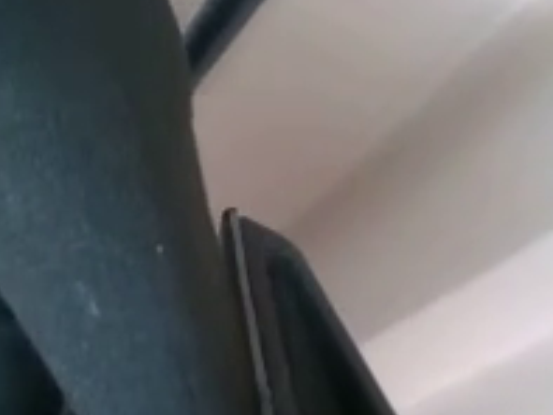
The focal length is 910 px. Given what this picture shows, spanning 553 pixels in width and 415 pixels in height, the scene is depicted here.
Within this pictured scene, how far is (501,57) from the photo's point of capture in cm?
59.5

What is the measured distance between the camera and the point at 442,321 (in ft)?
2.462

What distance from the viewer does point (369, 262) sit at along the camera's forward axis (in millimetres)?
747

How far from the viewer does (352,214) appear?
0.736 meters

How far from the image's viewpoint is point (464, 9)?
1.936 feet

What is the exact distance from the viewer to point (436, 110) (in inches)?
25.26

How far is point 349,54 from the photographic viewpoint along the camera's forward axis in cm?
65.1

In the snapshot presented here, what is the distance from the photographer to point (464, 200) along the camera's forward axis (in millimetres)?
672

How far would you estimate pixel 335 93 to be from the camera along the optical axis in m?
0.677
